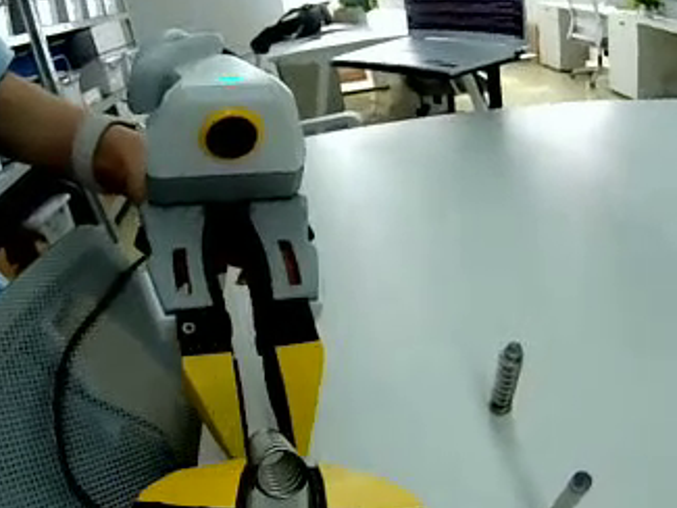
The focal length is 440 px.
Can you tell how far the point at (194, 292) is from the camera? A rough figure will do. Somewhere near 0.18 metres.
The point at (567, 219): how much farther than the point at (207, 200)? A rough figure will do. Just about 0.25 metres.
How much more remote from the camera is the point at (253, 13) than the point at (436, 475)? A rough figure will do. Estimated 3.53 metres.
Camera-to-point at (207, 75) range? A rough figure will do. Close to 0.17 metres.
Depth estimate for the point at (259, 344), please. A rough figure will do. Somewhere near 0.19 metres.
